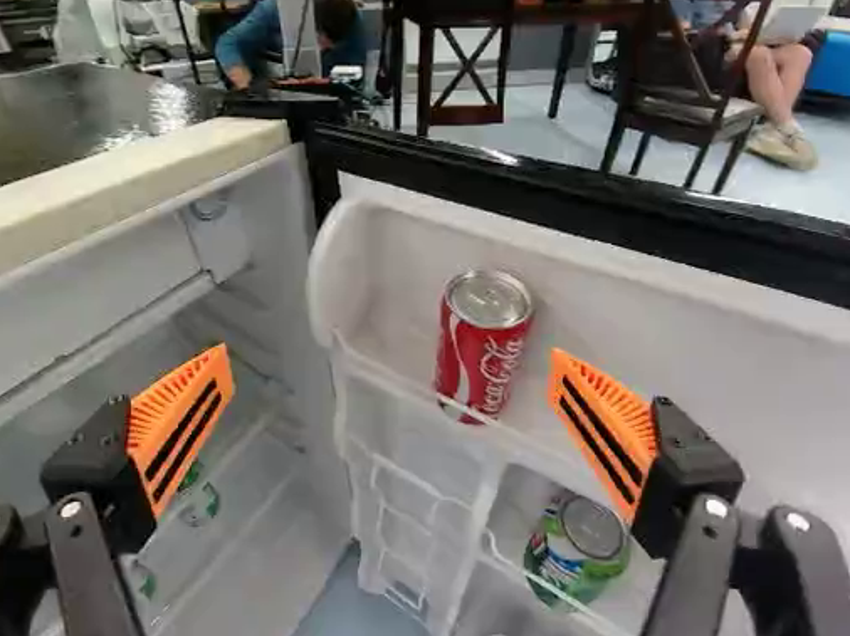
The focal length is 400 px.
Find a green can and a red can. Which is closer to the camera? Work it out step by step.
Green can: at (577, 547), depth ≈ 30.3 cm
Red can: at (484, 343), depth ≈ 23.7 cm
Comparison: 23.7 < 30.3
Answer: red can
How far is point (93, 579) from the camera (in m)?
0.086
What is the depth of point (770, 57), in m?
2.134
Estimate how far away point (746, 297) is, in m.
0.197
